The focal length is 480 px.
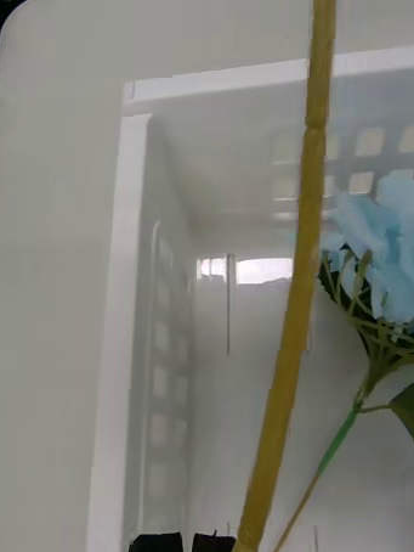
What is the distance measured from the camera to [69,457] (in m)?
0.314

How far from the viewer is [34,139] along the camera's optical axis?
0.423m

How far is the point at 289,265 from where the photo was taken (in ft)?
1.104

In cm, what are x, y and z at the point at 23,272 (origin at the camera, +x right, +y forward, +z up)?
(-14.5, 37.3, 0.2)

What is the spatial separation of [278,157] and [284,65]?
0.060m

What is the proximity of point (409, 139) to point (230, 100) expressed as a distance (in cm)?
10.8

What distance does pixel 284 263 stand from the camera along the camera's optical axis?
1.113 feet

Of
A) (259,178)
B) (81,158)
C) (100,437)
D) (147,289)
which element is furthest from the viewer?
(81,158)

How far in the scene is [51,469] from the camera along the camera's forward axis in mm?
313

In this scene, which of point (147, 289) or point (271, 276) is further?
point (271, 276)

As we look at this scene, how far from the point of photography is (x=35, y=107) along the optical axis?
437mm

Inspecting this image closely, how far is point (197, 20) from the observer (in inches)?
17.51

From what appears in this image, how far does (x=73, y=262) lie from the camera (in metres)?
0.370

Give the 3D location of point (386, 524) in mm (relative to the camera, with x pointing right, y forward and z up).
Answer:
(104, 268, -144)

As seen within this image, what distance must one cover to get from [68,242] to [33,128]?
0.125 meters

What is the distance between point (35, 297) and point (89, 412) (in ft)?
0.334

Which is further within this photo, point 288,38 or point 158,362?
point 288,38

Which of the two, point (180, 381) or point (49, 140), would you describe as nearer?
point (180, 381)

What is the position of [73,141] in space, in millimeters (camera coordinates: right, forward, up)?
(-115, 415, 115)

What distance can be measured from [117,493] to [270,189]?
8.49 inches

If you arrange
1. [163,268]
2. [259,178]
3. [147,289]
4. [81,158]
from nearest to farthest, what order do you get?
[147,289] < [163,268] < [259,178] < [81,158]

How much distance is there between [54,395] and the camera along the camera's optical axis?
1.090ft

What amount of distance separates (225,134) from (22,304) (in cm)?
20.2
